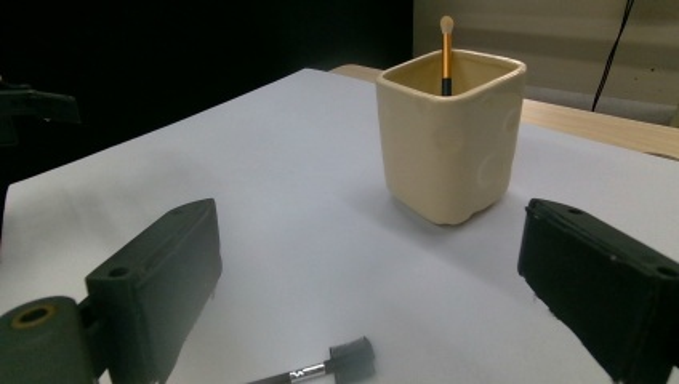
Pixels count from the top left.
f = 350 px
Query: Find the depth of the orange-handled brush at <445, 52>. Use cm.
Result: 27.2 centimeters
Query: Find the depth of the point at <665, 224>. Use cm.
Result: 24.0 centimeters
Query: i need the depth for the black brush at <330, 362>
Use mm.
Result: 202 millimeters
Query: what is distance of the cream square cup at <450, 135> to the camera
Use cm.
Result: 21.8 centimeters
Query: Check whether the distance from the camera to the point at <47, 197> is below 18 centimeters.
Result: no
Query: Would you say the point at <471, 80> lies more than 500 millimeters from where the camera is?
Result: no
